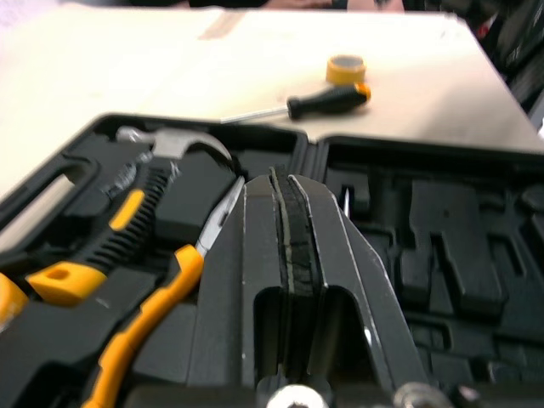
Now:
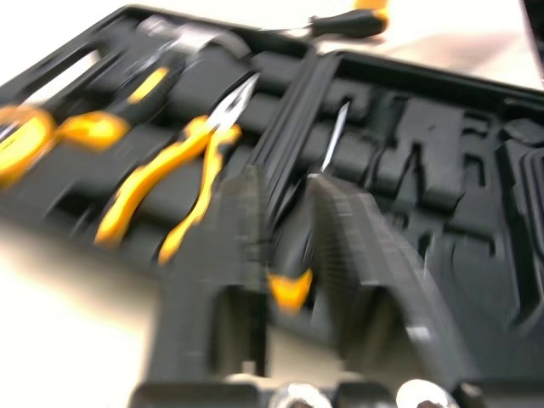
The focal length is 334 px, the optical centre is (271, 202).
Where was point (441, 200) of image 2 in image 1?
[483, 306]
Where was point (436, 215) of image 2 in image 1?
[480, 325]
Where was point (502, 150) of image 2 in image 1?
[530, 228]
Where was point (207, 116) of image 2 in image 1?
[197, 240]
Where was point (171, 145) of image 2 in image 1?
[158, 287]
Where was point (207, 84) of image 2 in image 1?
[193, 198]
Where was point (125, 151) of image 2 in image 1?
[104, 303]
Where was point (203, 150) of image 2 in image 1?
[197, 283]
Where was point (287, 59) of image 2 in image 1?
[276, 154]
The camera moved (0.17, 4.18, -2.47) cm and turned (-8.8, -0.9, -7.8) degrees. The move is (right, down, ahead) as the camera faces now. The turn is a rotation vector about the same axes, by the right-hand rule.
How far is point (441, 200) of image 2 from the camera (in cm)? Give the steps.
Same point in image 1: (483, 306)
Lens distortion: small
Corrected for the turn = (483, 306) rotated by (8.8, 0.9, 7.8) degrees = (469, 280)
Disparity in y = 280 - 200 = 80 px
Pixels from centre = 280 - 202 = 78 px
Depth = (focal length * move down - pixels from centre * move ahead) / disparity = (334 * 4.18 - 78 * (-2.47)) / 80 = (1396.12 - (-192.66)) / 80 = 1588.78 / 80 = 19.9 cm
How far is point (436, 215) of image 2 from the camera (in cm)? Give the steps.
Same point in image 1: (480, 325)
Lens distortion: small
Corrected for the turn = (480, 325) rotated by (8.8, 0.9, 7.8) degrees = (462, 296)
Disparity in y = 296 - 215 = 81 px
Pixels from centre = 296 - 202 = 94 px
Depth = (focal length * move down - pixels from centre * move ahead) / disparity = (334 * 4.18 - 94 * (-2.47)) / 81 = (1396.12 - (-232.18)) / 81 = 1628.3 / 81 = 20.1 cm
